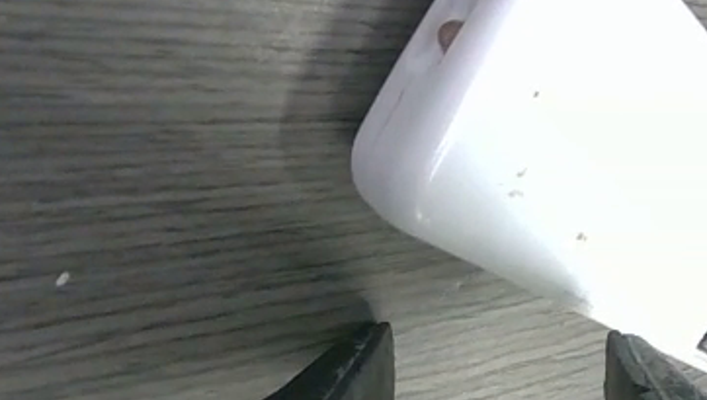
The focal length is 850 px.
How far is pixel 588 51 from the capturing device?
0.122 m

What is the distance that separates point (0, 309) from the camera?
11.7cm

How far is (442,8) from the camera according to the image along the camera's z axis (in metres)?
0.121

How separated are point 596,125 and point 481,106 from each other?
0.080 feet

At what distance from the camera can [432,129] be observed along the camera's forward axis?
0.116 metres

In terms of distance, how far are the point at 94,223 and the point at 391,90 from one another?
44mm

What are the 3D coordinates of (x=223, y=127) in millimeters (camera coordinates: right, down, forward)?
(-17, -10, 121)

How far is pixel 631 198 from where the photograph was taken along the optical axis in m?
0.141

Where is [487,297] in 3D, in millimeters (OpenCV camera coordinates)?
(26, 19, 162)

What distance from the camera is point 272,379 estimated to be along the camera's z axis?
5.69 inches

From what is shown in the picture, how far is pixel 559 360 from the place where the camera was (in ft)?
0.599

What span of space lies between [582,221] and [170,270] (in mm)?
65

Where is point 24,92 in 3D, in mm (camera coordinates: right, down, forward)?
(-37, -12, 107)

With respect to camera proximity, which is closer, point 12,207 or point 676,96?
point 12,207

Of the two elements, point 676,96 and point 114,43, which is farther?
point 676,96

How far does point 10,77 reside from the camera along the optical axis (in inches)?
4.17

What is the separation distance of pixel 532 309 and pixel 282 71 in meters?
0.079

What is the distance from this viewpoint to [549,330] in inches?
6.96

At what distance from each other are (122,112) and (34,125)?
0.010 meters

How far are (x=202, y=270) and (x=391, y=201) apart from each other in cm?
3.0
